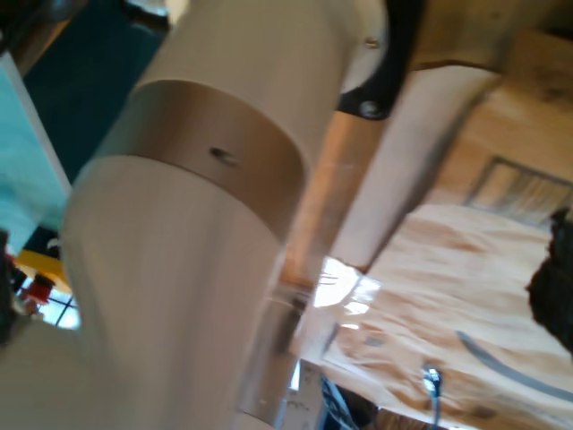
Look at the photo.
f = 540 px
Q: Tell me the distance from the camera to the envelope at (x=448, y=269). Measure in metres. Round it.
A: approximately 0.36 m
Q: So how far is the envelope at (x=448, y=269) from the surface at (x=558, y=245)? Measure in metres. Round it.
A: approximately 0.23 m
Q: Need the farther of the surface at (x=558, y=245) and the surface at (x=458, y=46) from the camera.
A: the surface at (x=458, y=46)
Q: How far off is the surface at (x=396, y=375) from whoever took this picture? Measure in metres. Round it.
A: approximately 0.62 m
